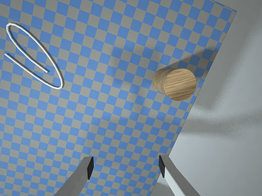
Prompt: Work out how far the cylinder located at (175, 83) is from the camera's viewpoint.
1) 8.8 cm
2) 26.5 cm
3) 12.7 cm
4) 18.4 cm
Response: 4) 18.4 cm

Prompt: If you measured straight from the cylinder located at (175, 83) to the spot at pixel (246, 133) with a ruler, what would you get?
1) 276.7 cm
2) 159.9 cm
Response: 2) 159.9 cm

Prompt: Which is farther from the spot the photo was taken from, the spot at pixel (128, 113) or the spot at pixel (246, 133)?
1) the spot at pixel (246, 133)
2) the spot at pixel (128, 113)
Response: 1) the spot at pixel (246, 133)

Prompt: Need depth of the spot at pixel (139, 100) from the camera.
1) 27.8 cm
2) 58.1 cm
Response: 1) 27.8 cm

Prompt: What's the camera depth reading for the spot at pixel (20, 64)?
1) 17.6 cm
2) 25.1 cm
3) 12.3 cm
4) 8.6 cm
Response: 2) 25.1 cm

Prompt: What is the distance between the camera and the spot at pixel (123, 114)?
1) 17.5 cm
2) 28.4 cm
Response: 2) 28.4 cm

Prompt: What's the camera's distance to the spot at pixel (44, 111)?
1) 27.5 cm
2) 13.3 cm
Response: 1) 27.5 cm

